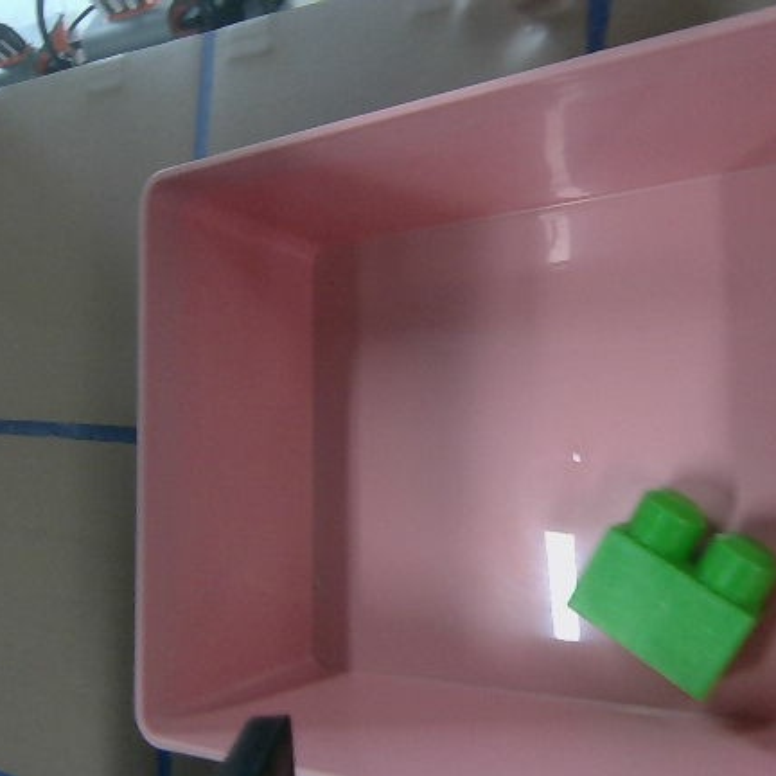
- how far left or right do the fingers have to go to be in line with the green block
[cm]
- right by 6.2 cm
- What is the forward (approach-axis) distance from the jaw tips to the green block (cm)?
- 15.0 cm
